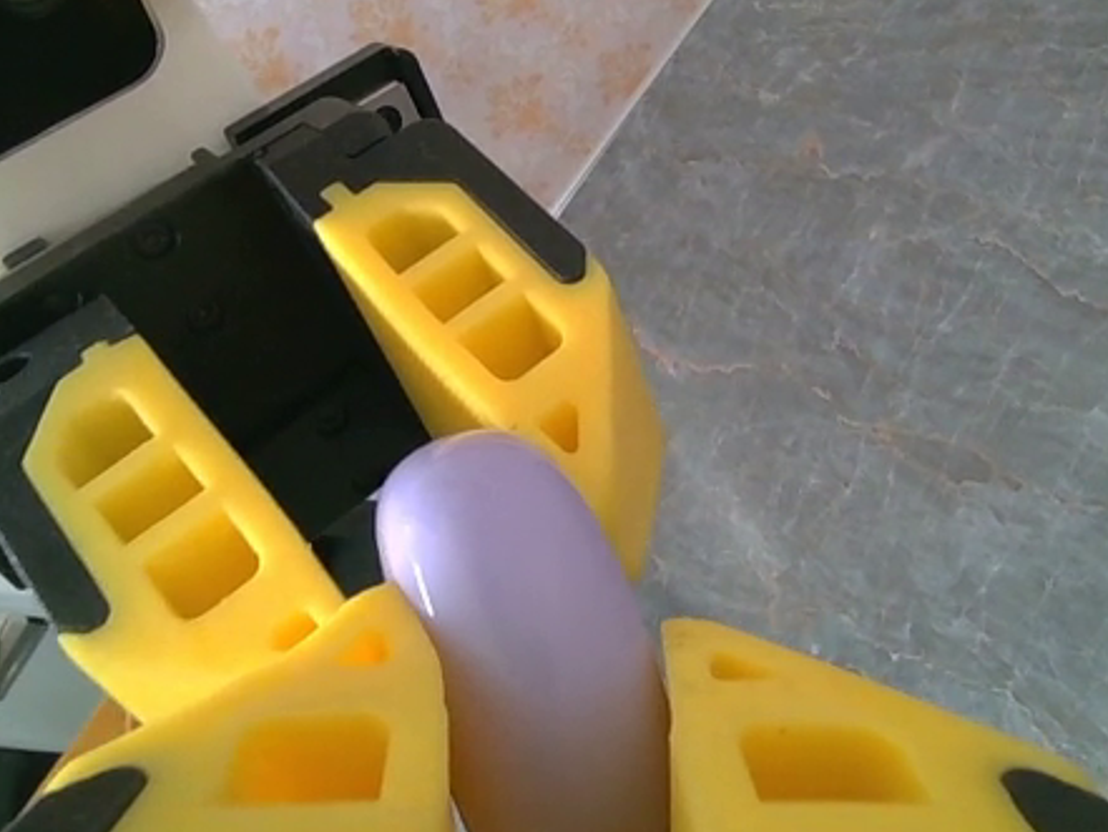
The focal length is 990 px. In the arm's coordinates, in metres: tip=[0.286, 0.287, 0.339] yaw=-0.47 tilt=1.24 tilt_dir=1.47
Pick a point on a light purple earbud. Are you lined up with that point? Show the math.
Light purple earbud: at (491, 539)
Where the gripper would land if it went straight down: (574, 660)
Offset right in the image ~ 0.006 m, after correcting for the viewing angle (in raw pixels, the point is left of the landing spot)
Offset up in the image ~ 0.006 m
Image right, in the arm's axes = (cos(yaw), sin(yaw)) = (cos(-0.47), sin(-0.47)) = (0.892, -0.453)
Image up, in the arm's axes = (-sin(yaw), cos(yaw)) = (0.453, 0.892)
Move = offset right * image right + offset up * image up = 0.006 * (0.892, -0.453) + 0.006 * (0.453, 0.892) = (0.008, 0.003) m
Target = tip + move = (0.286, 0.287) + (0.008, 0.003) = (0.294, 0.290) m
Length of the move = sqrt(0.008**2 + 0.003**2) = 0.009 m
Lined up (within 0.02 m)? 0.009 < 0.02, so yes
